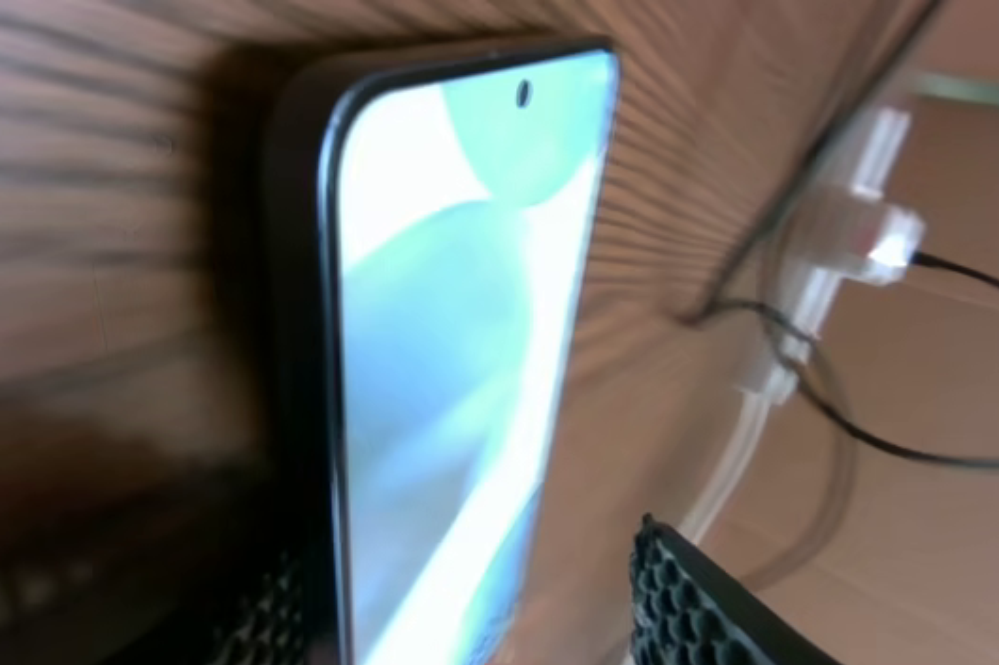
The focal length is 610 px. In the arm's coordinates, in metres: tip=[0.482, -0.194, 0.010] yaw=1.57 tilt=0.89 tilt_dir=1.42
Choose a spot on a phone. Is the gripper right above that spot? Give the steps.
Phone: pixel (436, 142)
Spot straight below the gripper: (409, 528)
Gap right in the picture ≈ 0.006 m
Gap up in the picture ≈ 0.061 m
Picture right, in the arm's axes = (cos(yaw), sin(yaw)) = (cos(1.57), sin(1.57)) = (0.001, 1.000)
Picture up, in the arm's axes = (-sin(yaw), cos(yaw)) = (-1.000, 0.001)
Move = gap right × picture right + gap up × picture up = 0.006 × (0.001, 1.000) + 0.061 × (-1.000, 0.001) = (-0.061, 0.006) m
New position = tip + move = (0.482, -0.194) + (-0.061, 0.006) = (0.421, -0.188) m
Length of the move = √((-0.061)² + 0.006²) = 0.061 m
Lined up (within 0.02 m)? 0.061 ≥ 0.02, so no
